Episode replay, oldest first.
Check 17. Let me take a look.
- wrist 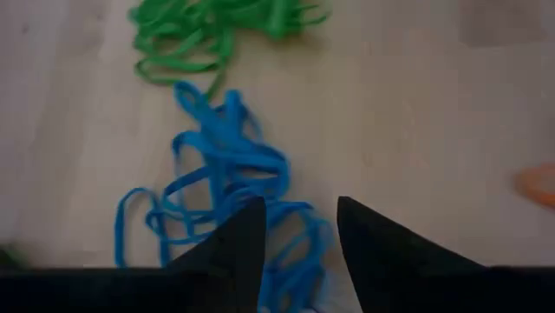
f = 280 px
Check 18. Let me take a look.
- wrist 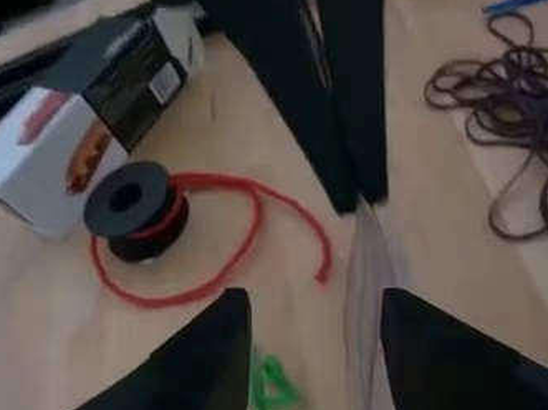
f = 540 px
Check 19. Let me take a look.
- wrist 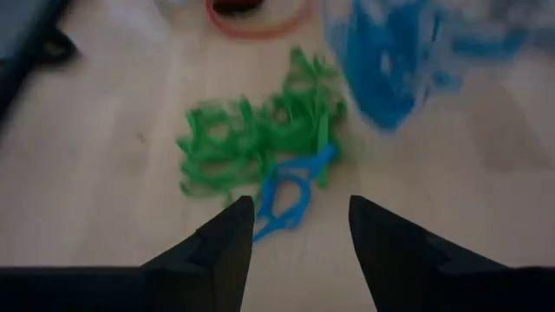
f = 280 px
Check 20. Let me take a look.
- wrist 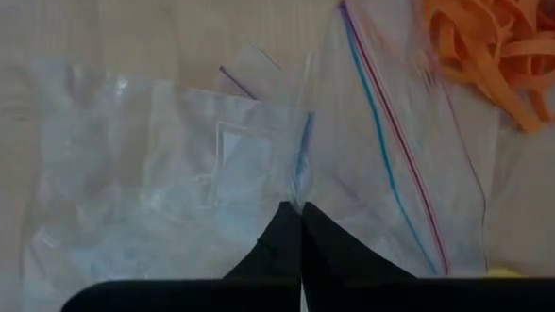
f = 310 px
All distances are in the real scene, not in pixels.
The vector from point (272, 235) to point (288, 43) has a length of 4.5 inches.
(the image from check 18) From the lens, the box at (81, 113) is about 15.9 inches away.
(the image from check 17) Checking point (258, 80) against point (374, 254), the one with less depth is point (374, 254).
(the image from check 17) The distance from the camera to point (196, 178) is 6.9 inches.
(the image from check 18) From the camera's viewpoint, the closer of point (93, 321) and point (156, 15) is point (93, 321).
